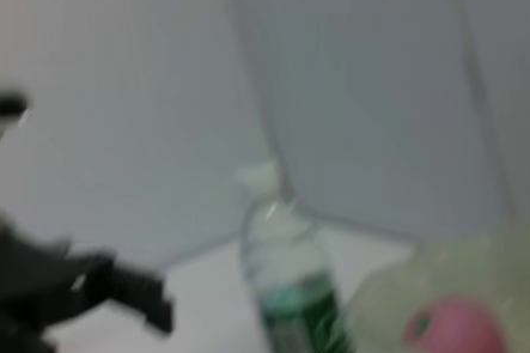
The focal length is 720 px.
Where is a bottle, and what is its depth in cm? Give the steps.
Location: (288, 272)
Opposite edges: (255, 299), (332, 274)
Size in the image = sqrt((332 - 255)**2 + (299 - 274)**2) = 81 px
Actual size ~ 5.5 cm
Depth = focal length * actual size / size in the image = 720 * 5.5 / 81 = 48.9 cm
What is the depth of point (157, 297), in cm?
46.1
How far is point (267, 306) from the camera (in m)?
0.490
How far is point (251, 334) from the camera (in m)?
0.658
